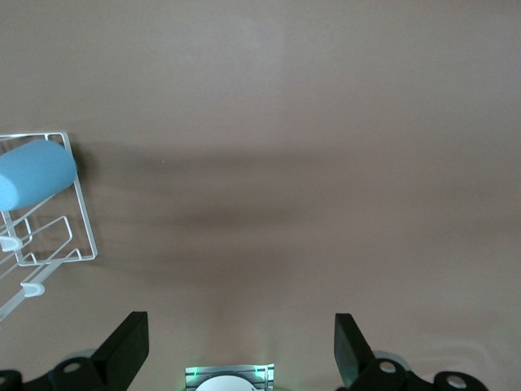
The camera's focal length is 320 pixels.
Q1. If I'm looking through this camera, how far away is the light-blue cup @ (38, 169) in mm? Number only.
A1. 428

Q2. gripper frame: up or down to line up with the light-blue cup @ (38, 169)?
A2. up

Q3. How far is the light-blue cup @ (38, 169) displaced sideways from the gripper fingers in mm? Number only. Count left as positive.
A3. +298

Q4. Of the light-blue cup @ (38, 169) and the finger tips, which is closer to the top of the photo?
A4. the light-blue cup @ (38, 169)

